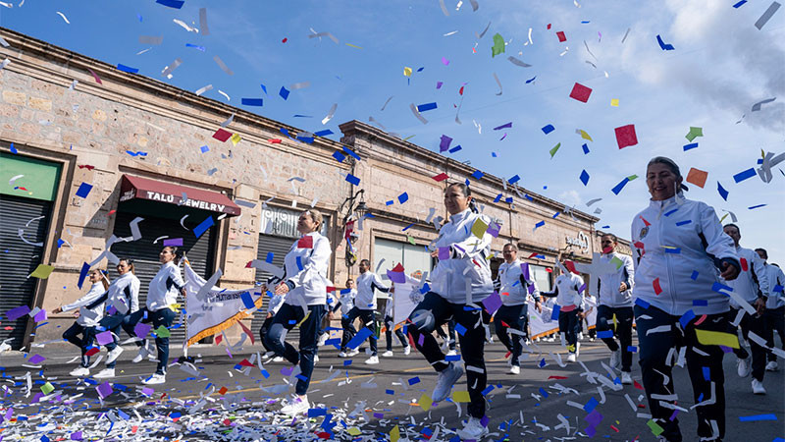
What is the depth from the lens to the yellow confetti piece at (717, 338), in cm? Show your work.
Edge pixels: (696, 336), (738, 341)
True size parallel to the image plane ~ 26.5 cm
Size in pixels = sqrt((738 - 696)**2 + (341 - 336)**2) = 42 px
Focal length ~ 450 px
Depth = focal length * true size / size in pixels = 450 * 26.5 / 42 = 283.9 cm
